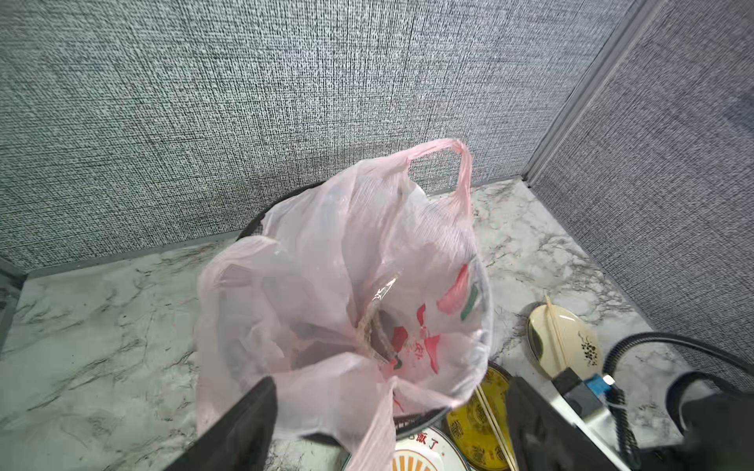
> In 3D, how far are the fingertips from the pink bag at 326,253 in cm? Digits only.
21.4
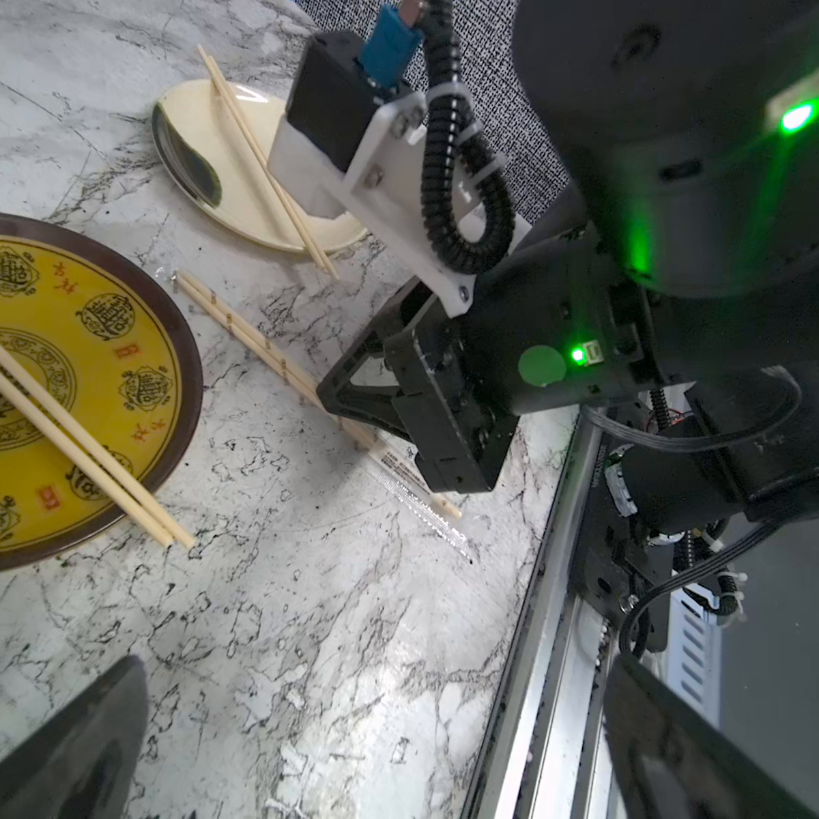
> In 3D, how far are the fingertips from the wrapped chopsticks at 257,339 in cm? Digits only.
18.8
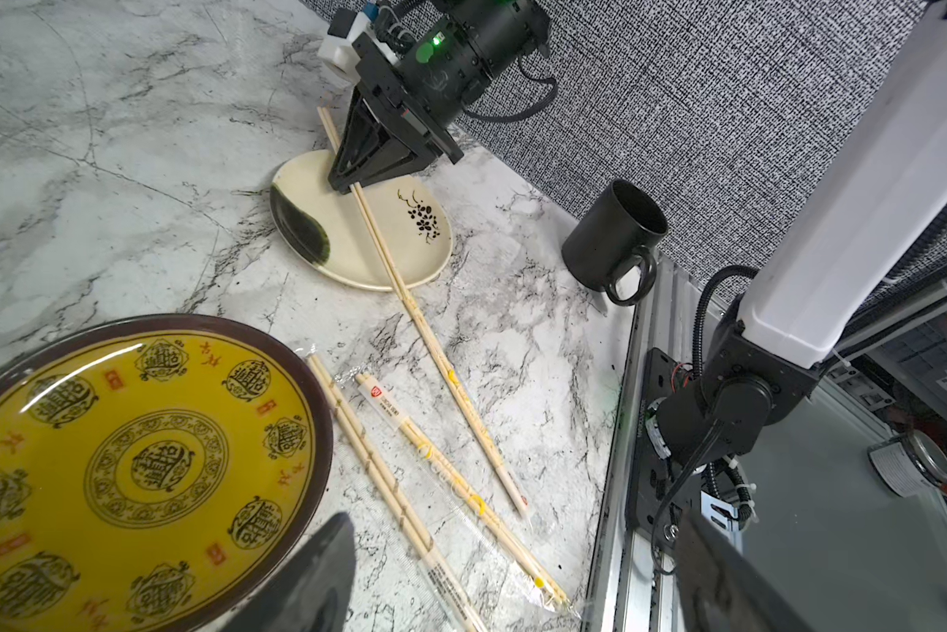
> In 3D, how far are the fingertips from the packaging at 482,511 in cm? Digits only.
18.9
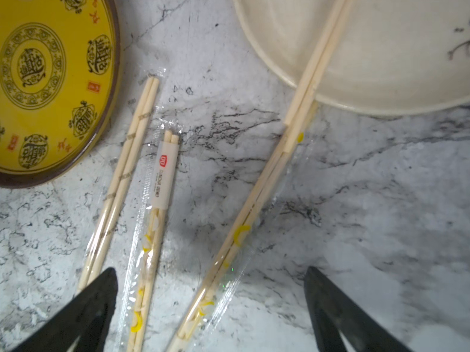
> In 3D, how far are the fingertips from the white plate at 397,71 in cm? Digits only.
13.7
